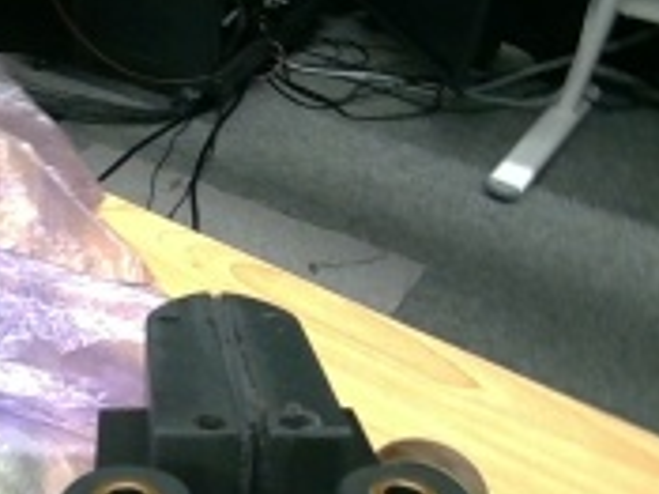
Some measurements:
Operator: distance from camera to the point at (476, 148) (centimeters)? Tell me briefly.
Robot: The point at (476, 148) is at a depth of 179.5 cm.
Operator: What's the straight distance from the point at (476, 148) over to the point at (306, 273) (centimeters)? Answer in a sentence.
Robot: A straight line from the point at (476, 148) to the point at (306, 273) would be 54.6 cm long.
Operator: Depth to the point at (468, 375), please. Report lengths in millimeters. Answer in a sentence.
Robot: The camera is separated from the point at (468, 375) by 408 mm.
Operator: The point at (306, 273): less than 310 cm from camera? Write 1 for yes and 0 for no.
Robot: 1
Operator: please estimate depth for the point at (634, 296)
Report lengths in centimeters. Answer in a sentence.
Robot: The distance from the camera to the point at (634, 296) is 150.2 cm.
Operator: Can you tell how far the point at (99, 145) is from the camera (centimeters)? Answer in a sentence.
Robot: In this image, the depth of the point at (99, 145) is roughly 165.7 cm.
